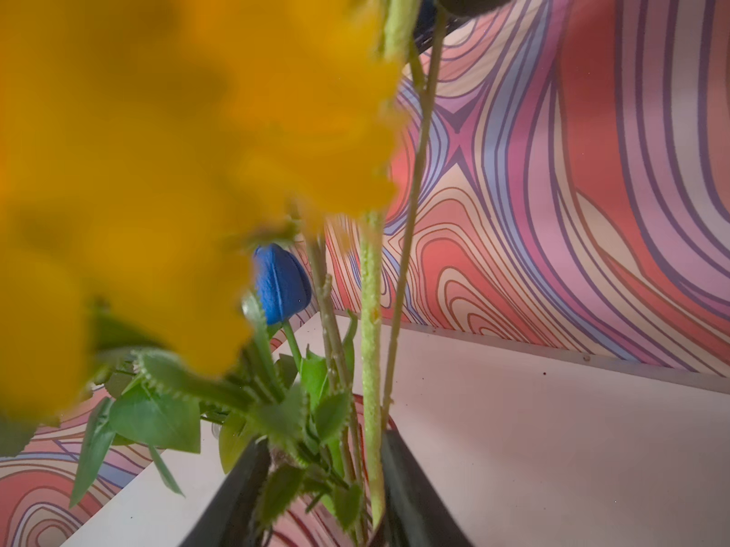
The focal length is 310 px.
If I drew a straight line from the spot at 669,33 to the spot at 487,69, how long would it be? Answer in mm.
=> 139 mm.
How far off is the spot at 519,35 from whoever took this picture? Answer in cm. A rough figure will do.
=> 33 cm.
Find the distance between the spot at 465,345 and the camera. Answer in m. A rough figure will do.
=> 0.51 m.
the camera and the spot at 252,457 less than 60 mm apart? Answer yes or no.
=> No.
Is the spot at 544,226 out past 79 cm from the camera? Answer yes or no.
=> No.
